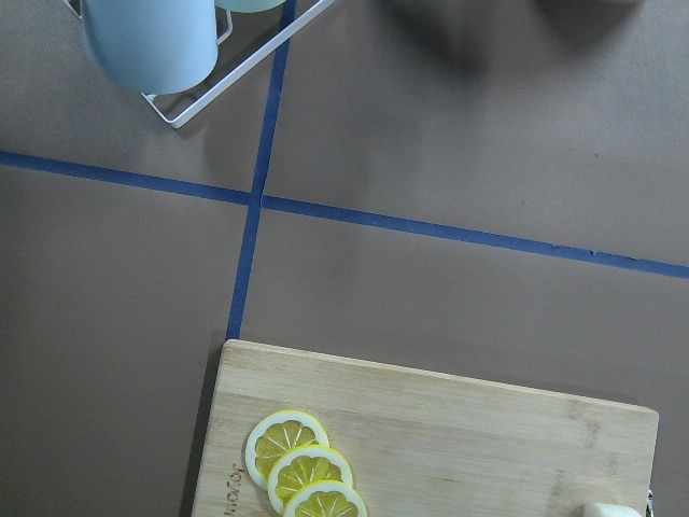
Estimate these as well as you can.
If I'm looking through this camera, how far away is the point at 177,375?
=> Estimated at 36.7 cm.
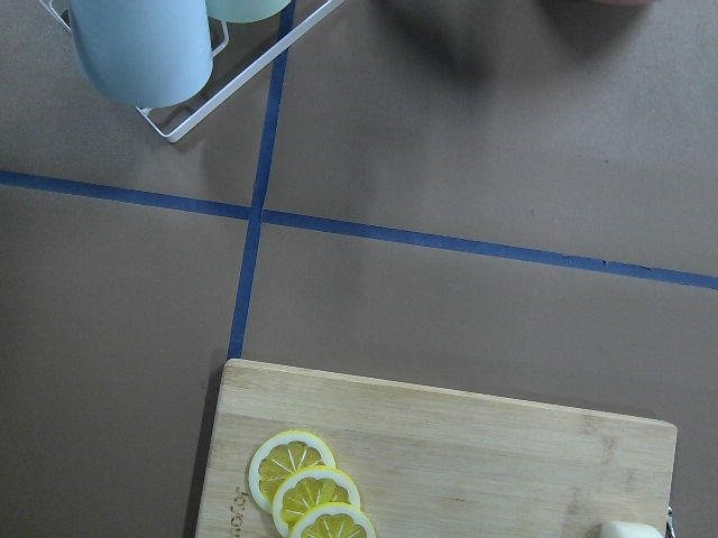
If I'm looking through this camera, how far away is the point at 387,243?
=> Estimated at 38.8 cm.
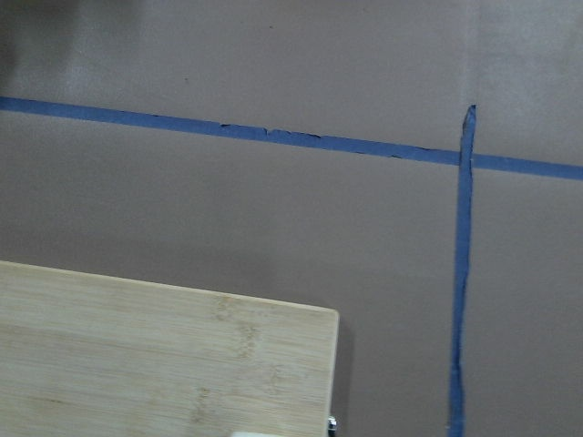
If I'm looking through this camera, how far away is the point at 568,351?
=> Estimated at 26.1 cm.
